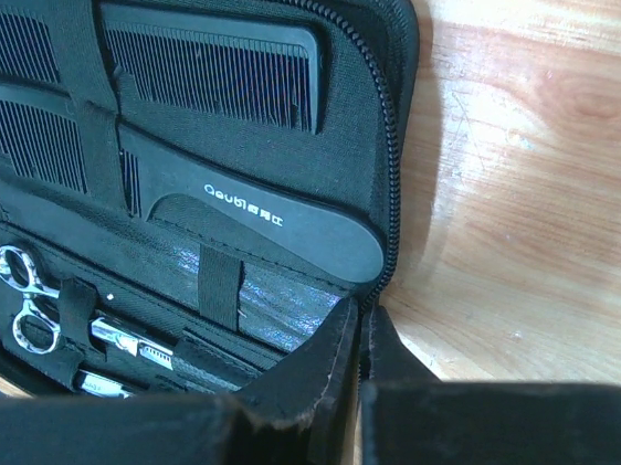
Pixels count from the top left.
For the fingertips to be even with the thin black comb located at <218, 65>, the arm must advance 3.9 centimeters.
